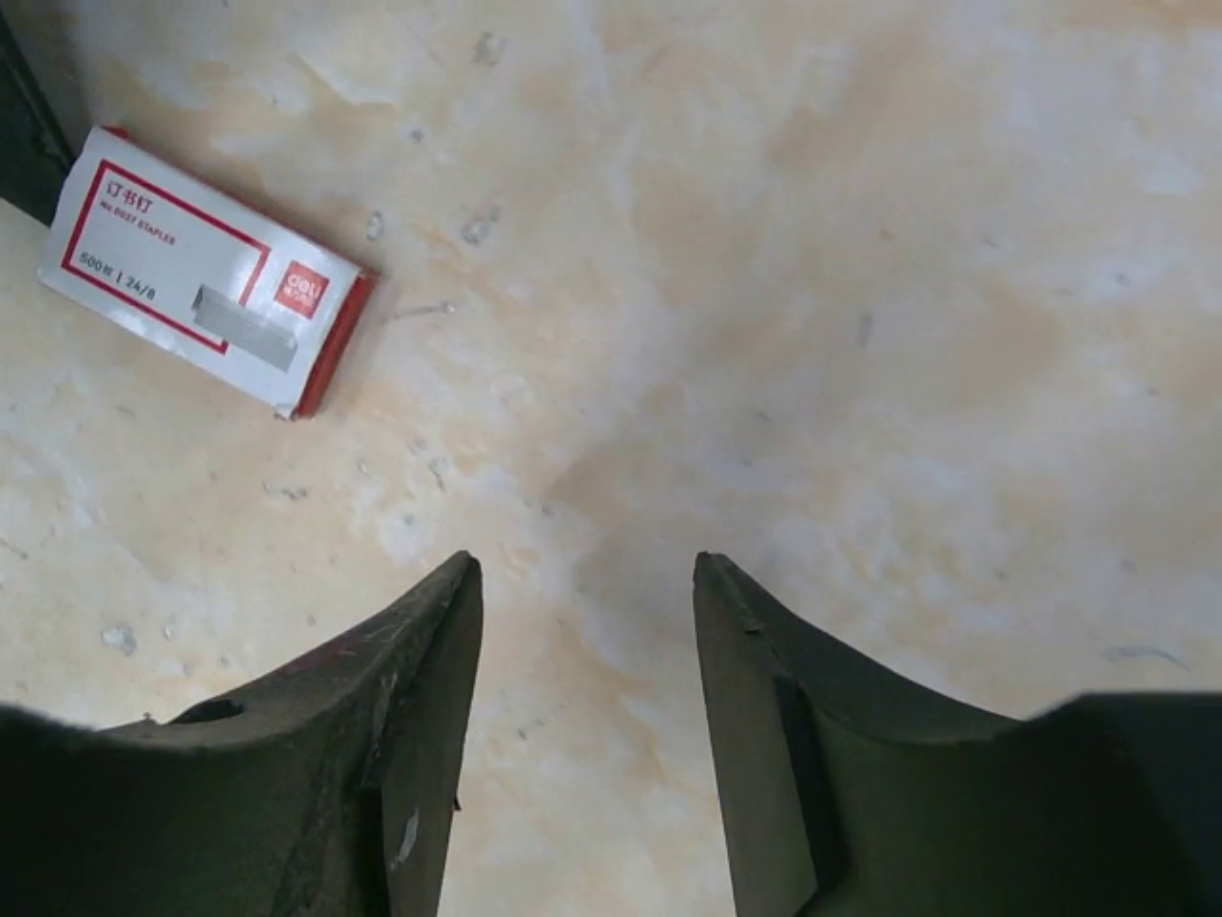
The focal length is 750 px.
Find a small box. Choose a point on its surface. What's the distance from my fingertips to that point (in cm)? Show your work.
Where the fingertips would meet: pixel (592, 566), depth ≈ 14.9 cm
Small box: pixel (201, 276), depth ≈ 16.9 cm
Forward = object depth − fingertip depth = 16.9 − 14.9 = 2.0 cm
Right of the fingertips ≈ -9.0 cm
Down from the fingertips ≈ -6.3 cm
Distance = √(forward² + right² + down²) = √(2.0² + (-9.0)² + (-6.3)²) = 11.2 cm
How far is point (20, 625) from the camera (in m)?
0.200
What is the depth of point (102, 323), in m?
0.184
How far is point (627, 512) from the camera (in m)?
0.181
